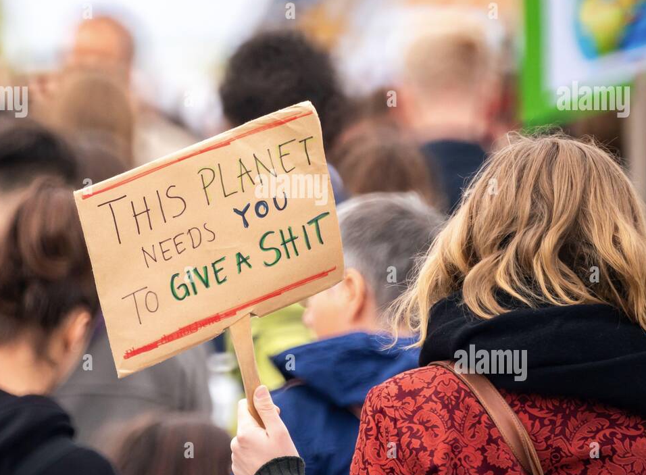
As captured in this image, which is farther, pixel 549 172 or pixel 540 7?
pixel 540 7

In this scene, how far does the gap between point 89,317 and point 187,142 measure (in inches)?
122

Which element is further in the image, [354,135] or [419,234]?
[354,135]

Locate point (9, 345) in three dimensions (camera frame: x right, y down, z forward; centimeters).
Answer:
(-70, 24, 240)

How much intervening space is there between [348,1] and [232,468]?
17.1ft

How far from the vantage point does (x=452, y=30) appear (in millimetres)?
4289

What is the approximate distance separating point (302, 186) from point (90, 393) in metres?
1.10

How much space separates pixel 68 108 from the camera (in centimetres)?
411

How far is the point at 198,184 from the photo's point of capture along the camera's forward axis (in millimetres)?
2072

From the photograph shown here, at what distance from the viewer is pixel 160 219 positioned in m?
2.05

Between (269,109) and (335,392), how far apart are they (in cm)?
144

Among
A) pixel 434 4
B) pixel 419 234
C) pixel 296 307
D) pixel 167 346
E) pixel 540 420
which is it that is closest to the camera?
pixel 540 420

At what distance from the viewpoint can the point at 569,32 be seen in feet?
14.2

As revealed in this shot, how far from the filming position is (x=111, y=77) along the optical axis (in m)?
4.19

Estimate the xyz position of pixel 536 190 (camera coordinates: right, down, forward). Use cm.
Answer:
(37, -8, 185)

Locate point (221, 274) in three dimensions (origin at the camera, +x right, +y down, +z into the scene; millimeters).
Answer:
(-195, 72, 2069)

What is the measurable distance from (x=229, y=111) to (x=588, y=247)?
1831mm

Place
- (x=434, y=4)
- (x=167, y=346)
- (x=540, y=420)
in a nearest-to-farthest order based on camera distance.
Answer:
(x=540, y=420) → (x=167, y=346) → (x=434, y=4)

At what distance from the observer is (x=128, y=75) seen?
5.22 metres

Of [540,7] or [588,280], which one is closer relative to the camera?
[588,280]

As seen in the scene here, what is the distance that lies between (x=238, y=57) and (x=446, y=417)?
2.06 meters

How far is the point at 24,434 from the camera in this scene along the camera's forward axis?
2.18 m

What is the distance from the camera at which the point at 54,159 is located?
3.16 metres
